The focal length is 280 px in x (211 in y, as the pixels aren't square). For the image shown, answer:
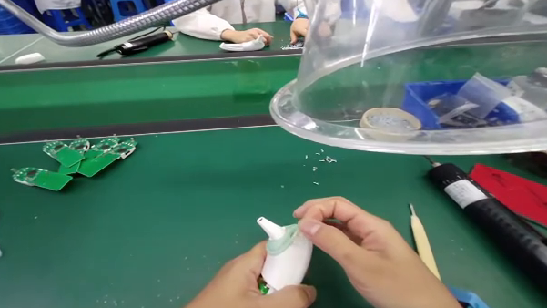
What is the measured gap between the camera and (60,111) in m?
0.498

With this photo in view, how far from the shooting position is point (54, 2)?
237.5 centimetres

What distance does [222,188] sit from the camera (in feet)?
1.221

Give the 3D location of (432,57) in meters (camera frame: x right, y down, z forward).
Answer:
(0.464, -0.381, 0.848)

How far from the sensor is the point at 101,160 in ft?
1.250

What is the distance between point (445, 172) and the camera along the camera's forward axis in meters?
0.384

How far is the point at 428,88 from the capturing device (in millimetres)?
459

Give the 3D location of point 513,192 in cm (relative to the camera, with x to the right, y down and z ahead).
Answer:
(28.2, 5.5, 39.3)

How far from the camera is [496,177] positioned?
41.2cm

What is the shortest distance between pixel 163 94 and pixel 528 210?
602 mm

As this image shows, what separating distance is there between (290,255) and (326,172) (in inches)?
7.25

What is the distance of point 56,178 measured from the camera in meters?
0.355

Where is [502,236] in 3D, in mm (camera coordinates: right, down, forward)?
(221, 102, 333)

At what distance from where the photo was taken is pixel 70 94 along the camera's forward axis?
0.518 metres
